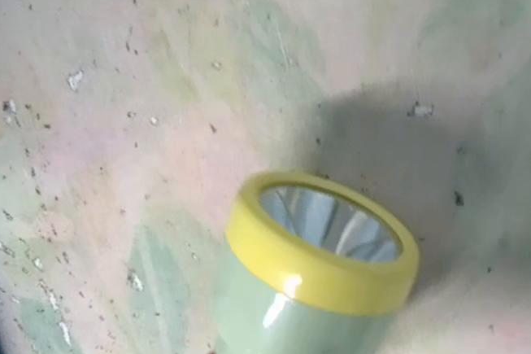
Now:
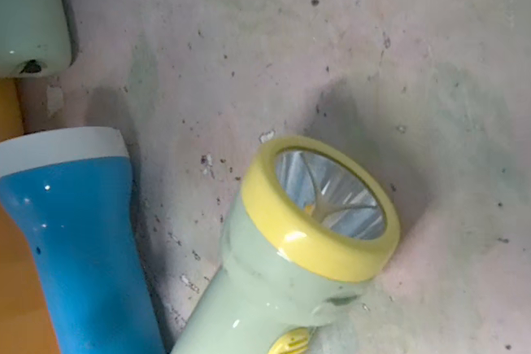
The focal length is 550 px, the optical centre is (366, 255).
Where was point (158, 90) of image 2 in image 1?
out of view
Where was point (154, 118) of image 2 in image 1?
out of view
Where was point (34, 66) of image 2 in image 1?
out of view
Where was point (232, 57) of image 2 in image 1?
out of view
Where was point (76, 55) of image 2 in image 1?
out of view
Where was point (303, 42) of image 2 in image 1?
out of view
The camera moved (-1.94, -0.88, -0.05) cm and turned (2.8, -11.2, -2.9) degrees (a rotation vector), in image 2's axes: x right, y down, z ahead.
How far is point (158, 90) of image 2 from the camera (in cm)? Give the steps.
Match in image 1: out of view, so can't triangulate
Depth by eye ≈ 21.9 cm
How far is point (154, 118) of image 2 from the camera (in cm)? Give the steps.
Match in image 1: out of view, so can't triangulate
Depth by eye ≈ 22.3 cm
